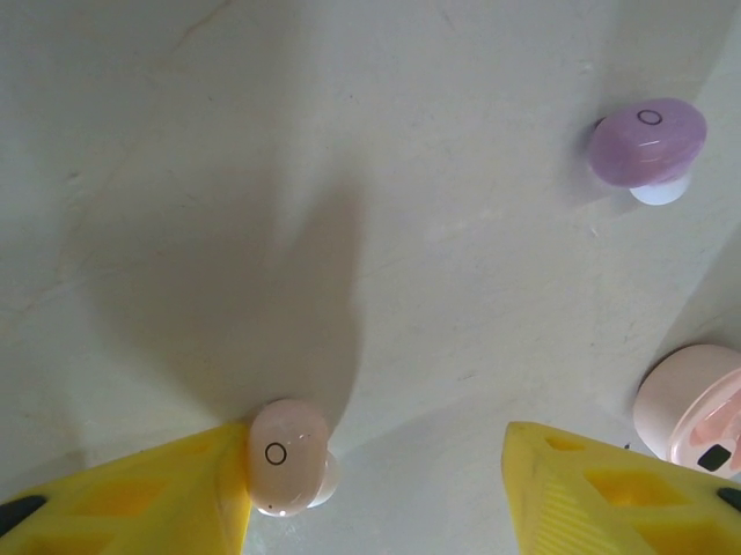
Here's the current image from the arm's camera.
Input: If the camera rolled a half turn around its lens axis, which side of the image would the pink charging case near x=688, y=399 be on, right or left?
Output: Left
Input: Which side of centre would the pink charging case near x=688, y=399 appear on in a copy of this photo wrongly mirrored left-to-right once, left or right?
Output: Left
